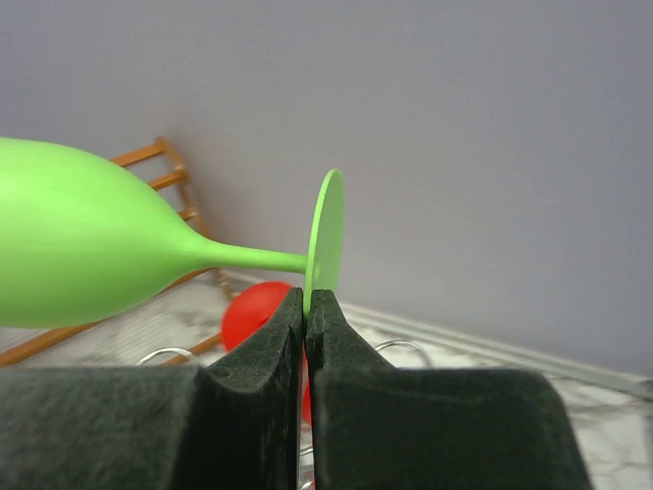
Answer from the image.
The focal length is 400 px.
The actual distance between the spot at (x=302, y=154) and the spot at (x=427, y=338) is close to 37.5 cm.
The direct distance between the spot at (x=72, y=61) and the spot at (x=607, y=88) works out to 65.3 cm.
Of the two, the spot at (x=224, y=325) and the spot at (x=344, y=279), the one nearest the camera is the spot at (x=224, y=325).
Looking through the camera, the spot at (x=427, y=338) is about 68.5 cm away.
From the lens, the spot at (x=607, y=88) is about 36.5 cm away.
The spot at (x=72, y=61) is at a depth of 55.5 cm.
